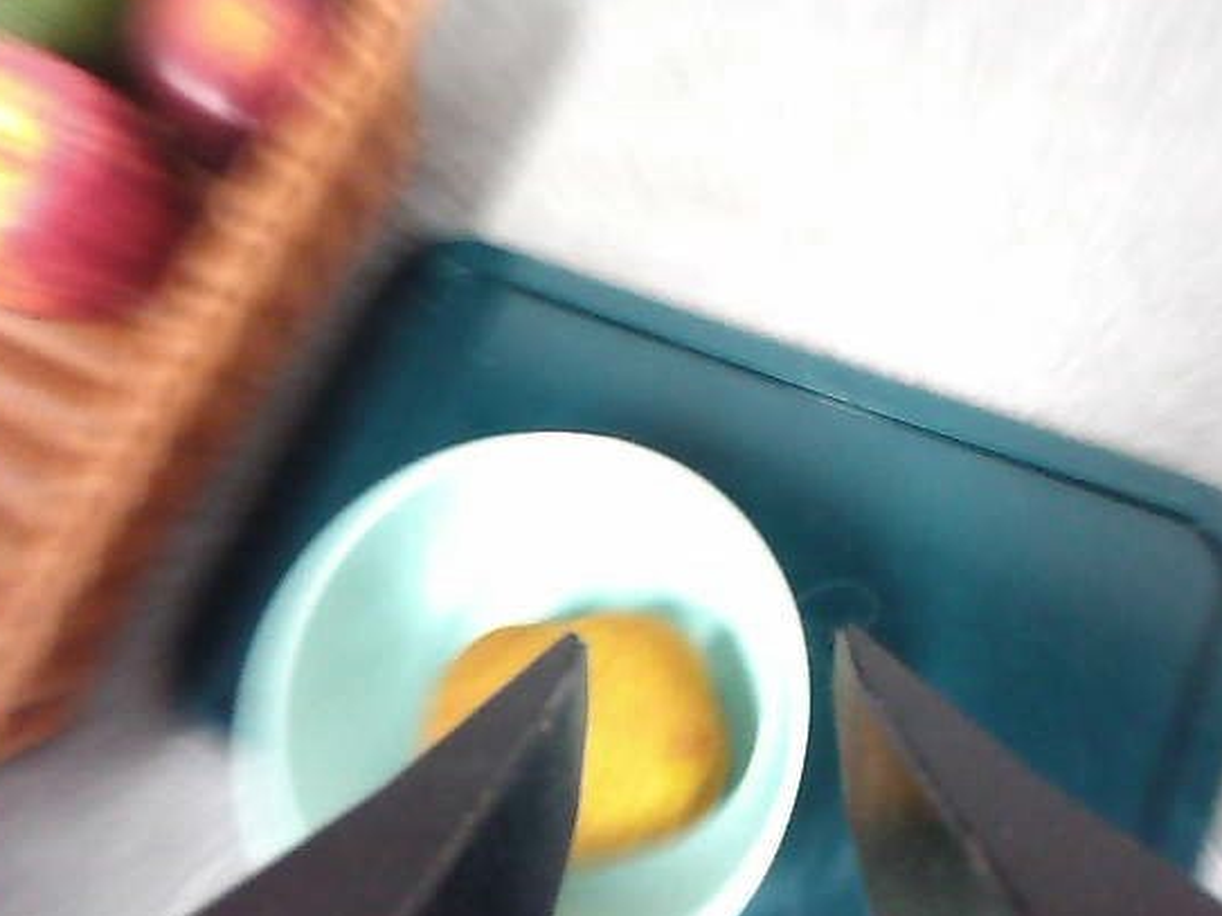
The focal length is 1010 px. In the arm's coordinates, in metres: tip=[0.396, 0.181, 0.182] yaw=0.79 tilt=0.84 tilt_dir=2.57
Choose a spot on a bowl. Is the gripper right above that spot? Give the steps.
Bowl: pixel (516, 527)
Spot straight below the gripper: (811, 767)
Error right in the picture ≈ -0.076 m
Error up in the picture ≈ 0.063 m
Picture right, in the arm's axes = (cos(yaw), sin(yaw)) = (cos(0.79), sin(0.79)) = (0.704, 0.710)
Picture up, in the arm's axes = (-sin(yaw), cos(yaw)) = (-0.710, 0.704)
Move = error right · picture right + error up · picture up = -0.076 · (0.704, 0.710) + 0.063 · (-0.710, 0.704) = (-0.098, -0.010) m
Goal = tip + move = (0.396, 0.181) + (-0.098, -0.010) = (0.298, 0.171) m
Length of the move = √((-0.098)² + (-0.010)²) = 0.099 m
Lined up (within 0.02 m)? 0.099 ≥ 0.02, so no
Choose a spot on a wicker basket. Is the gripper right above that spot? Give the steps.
Wicker basket: pixel (217, 325)
Spot straight below the gripper: (811, 767)
Error right in the picture ≈ -0.144 m
Error up in the picture ≈ 0.107 m
Picture right, in the arm's axes = (cos(yaw), sin(yaw)) = (cos(0.79), sin(0.79)) = (0.704, 0.710)
Picture up, in the arm's axes = (-sin(yaw), cos(yaw)) = (-0.710, 0.704)
Move = error right · picture right + error up · picture up = -0.144 · (0.704, 0.710) + 0.107 · (-0.710, 0.704) = (-0.177, -0.027) m
Goal = tip + move = (0.396, 0.181) + (-0.177, -0.027) = (0.219, 0.154) m
Length of the move = √((-0.177)² + (-0.027)²) = 0.179 m
Lined up (within 0.02 m)? 0.179 ≥ 0.02, so no
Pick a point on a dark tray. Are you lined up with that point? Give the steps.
Dark tray: pixel (1076, 588)
Spot straight below the gripper: (811, 767)
Error right in the picture ≈ 0.063 m
Error up in the picture ≈ 0.047 m
Picture right, in the arm's axes = (cos(yaw), sin(yaw)) = (cos(0.79), sin(0.79)) = (0.704, 0.710)
Picture up, in the arm's axes = (-sin(yaw), cos(yaw)) = (-0.710, 0.704)
Move = error right · picture right + error up · picture up = 0.063 · (0.704, 0.710) + 0.047 · (-0.710, 0.704) = (0.011, 0.078) m
Goal = tip + move = (0.396, 0.181) + (0.011, 0.078) = (0.407, 0.259) m
Length of the move = √(0.011² + 0.078²) = 0.079 m
Lined up (within 0.02 m)? 0.079 ≥ 0.02, so no
